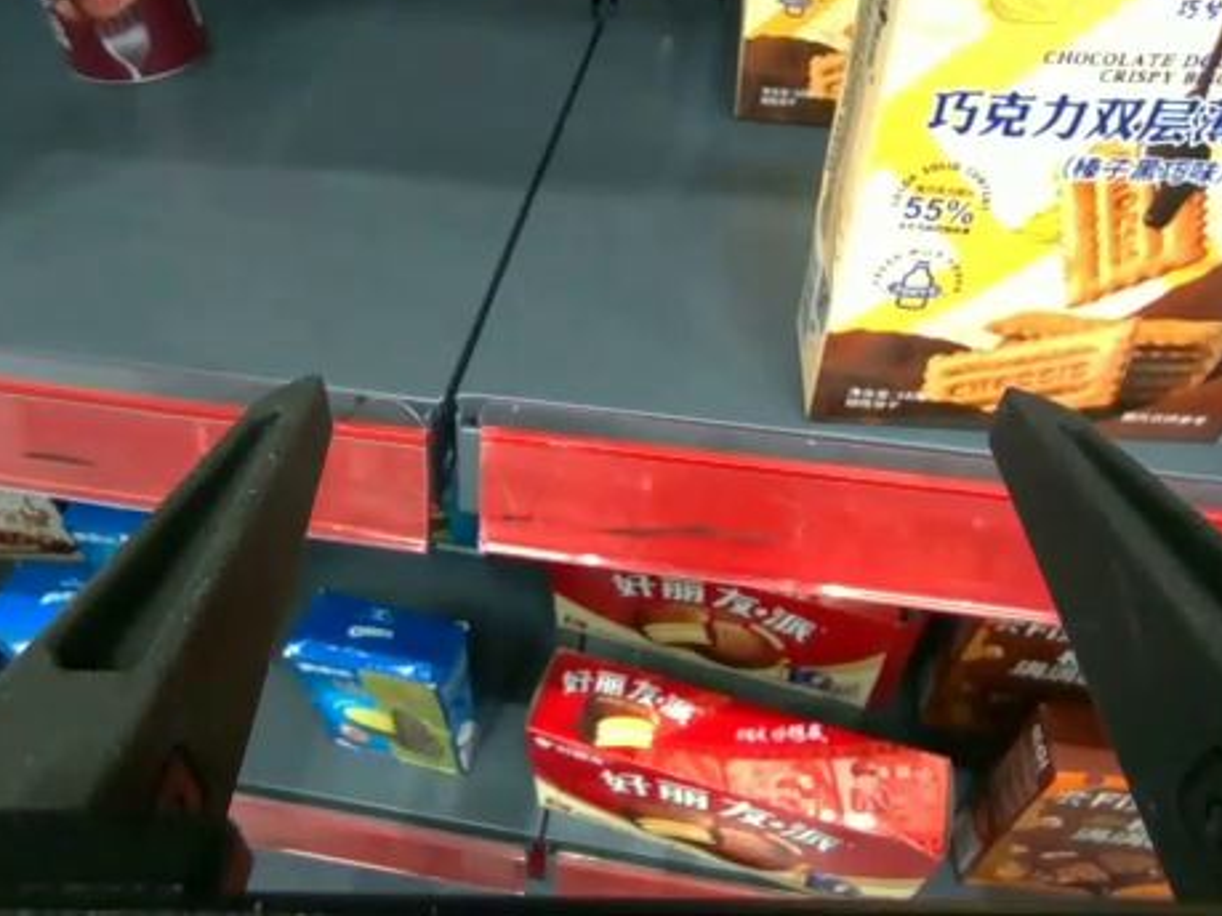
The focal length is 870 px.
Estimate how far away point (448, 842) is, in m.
0.59
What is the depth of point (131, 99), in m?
0.39
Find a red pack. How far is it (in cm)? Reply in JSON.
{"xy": [778, 794], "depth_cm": 49.4}
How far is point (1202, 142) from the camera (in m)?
0.18
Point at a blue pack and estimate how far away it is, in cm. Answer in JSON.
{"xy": [376, 653], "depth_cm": 53.7}
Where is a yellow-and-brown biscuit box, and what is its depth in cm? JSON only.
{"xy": [1146, 131], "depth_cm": 18.4}
